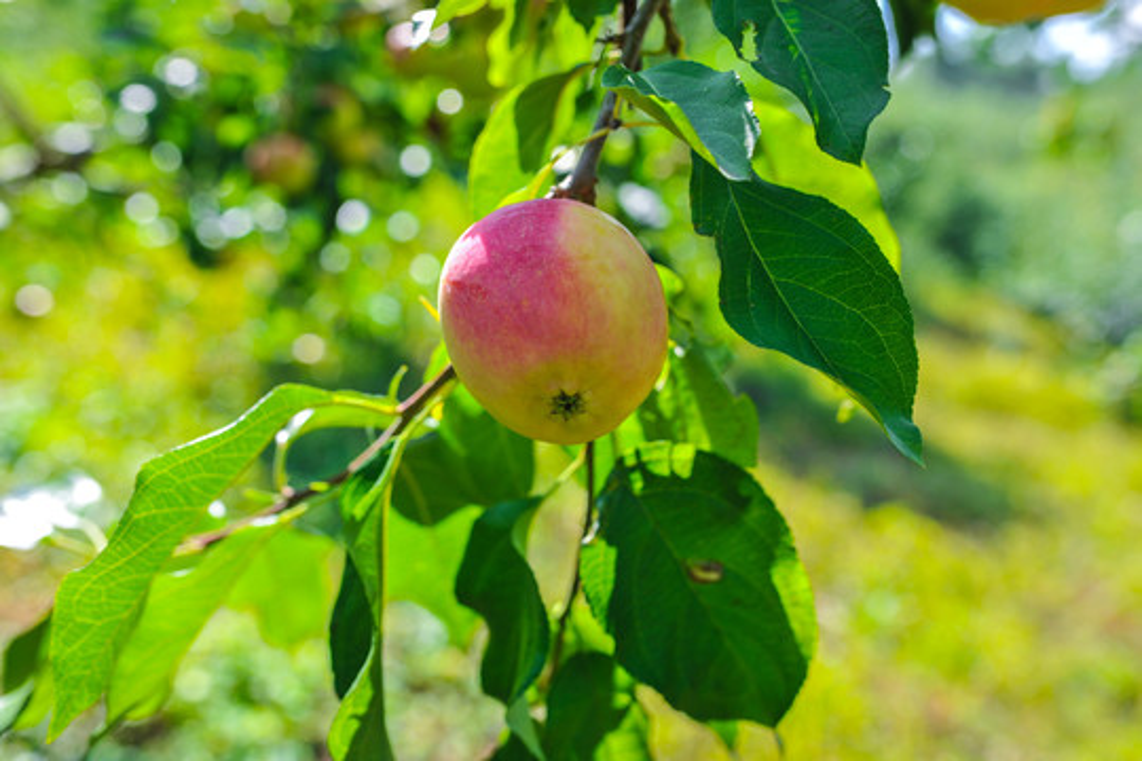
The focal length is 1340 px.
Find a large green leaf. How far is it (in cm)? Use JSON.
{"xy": [151, 546], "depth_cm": 32.2}
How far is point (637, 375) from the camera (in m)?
0.304
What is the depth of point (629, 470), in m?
0.339
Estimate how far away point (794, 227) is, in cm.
29.0
